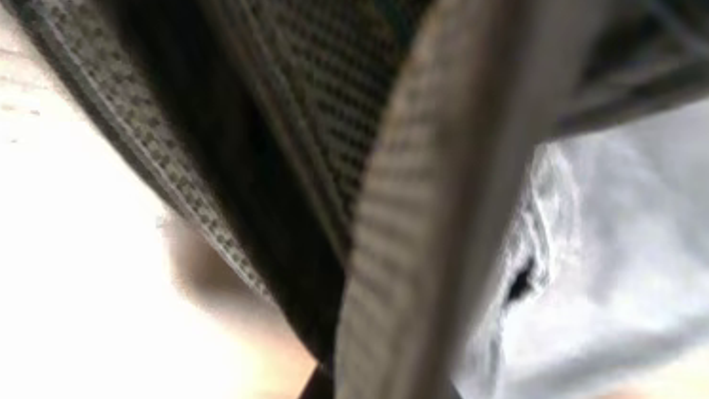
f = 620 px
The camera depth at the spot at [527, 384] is 27.9 centimetres.
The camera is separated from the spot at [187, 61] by 14.5 centimetres.
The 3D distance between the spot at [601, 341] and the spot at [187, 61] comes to 23.1 centimetres.
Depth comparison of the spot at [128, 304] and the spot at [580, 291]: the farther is the spot at [580, 291].
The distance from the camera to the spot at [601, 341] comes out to 28.6 centimetres.
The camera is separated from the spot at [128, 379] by 20.4 centimetres.
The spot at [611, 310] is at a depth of 27.6 centimetres.
